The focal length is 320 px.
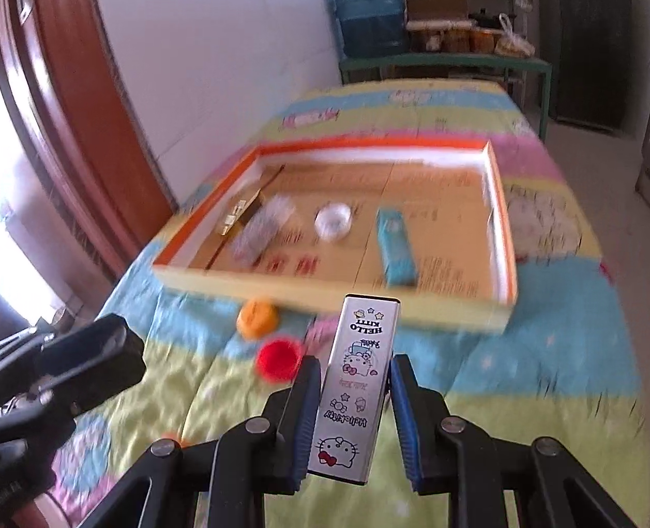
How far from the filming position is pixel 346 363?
4.66 inches

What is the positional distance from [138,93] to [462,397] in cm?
47.3

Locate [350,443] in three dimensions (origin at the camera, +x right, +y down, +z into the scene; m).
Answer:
(0.008, 0.064, 0.100)

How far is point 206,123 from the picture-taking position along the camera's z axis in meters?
0.46

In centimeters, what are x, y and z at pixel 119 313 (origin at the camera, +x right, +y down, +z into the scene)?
(-21.9, 4.8, 28.3)

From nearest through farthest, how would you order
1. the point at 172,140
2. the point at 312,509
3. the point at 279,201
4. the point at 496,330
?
1. the point at 312,509
2. the point at 496,330
3. the point at 279,201
4. the point at 172,140

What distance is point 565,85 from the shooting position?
1.33 m

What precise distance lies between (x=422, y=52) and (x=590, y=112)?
1447mm

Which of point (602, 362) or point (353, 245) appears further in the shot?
point (353, 245)

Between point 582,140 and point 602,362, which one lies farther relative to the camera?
point 582,140

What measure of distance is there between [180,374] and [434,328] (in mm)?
187

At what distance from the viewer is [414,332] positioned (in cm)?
19.4

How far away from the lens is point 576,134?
4.604ft

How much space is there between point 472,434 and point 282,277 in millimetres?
207

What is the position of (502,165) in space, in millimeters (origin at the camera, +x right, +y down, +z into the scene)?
(205, -120, 320)

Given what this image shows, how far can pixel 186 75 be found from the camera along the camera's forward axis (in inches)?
15.52

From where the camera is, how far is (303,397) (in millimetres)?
92

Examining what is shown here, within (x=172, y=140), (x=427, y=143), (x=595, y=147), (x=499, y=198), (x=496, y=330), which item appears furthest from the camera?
(x=595, y=147)

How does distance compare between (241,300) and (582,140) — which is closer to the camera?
(241,300)

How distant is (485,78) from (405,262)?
5.960ft

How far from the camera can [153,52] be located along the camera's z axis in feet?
1.06

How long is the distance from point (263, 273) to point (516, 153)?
34.0 centimetres

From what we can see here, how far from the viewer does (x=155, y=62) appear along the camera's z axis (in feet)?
1.09
